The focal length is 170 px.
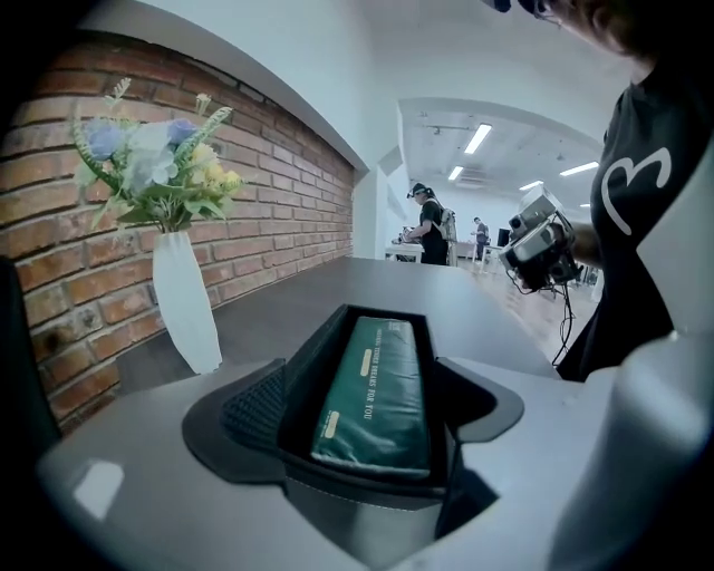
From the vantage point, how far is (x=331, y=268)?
84.2cm

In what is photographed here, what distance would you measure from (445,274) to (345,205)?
805mm

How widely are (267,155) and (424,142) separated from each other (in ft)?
13.78

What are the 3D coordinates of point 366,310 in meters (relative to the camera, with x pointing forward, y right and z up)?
(0.241, 0.011, -0.039)

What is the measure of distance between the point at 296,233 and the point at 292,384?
68.8 cm

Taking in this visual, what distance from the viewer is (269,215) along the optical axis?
0.54 metres

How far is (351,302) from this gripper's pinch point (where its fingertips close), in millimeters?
364

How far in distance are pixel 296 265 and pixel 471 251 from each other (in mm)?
5431

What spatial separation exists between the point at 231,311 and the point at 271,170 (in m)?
0.50

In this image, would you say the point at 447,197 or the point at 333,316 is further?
the point at 447,197

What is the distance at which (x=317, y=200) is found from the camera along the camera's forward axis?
80.0 centimetres

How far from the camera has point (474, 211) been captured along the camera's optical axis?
14.429ft

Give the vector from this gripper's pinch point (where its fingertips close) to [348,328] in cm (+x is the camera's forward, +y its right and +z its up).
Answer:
(13.0, -2.3, -1.2)

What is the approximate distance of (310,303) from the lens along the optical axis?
450 mm

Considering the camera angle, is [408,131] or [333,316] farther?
[408,131]

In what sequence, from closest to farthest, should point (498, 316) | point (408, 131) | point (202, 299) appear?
1. point (202, 299)
2. point (498, 316)
3. point (408, 131)

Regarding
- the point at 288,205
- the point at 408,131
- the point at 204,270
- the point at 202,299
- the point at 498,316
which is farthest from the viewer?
the point at 408,131

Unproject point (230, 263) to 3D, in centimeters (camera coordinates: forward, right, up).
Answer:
(42.1, -37.5, 5.8)

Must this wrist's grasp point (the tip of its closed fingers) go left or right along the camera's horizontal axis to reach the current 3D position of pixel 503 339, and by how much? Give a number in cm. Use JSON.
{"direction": "right", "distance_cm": 31.4}

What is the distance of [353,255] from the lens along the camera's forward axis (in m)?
1.37

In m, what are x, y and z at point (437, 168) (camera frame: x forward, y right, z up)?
(4.259, 2.400, 3.495)

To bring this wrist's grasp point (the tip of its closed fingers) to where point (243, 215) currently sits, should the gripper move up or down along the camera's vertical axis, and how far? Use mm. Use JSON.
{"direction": "up", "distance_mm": 262}

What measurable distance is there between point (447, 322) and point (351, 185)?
1.19 m

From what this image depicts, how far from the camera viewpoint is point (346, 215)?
1.15 m

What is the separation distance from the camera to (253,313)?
1.238ft

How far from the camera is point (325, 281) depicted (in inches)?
25.05

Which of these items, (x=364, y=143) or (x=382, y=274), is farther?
(x=364, y=143)
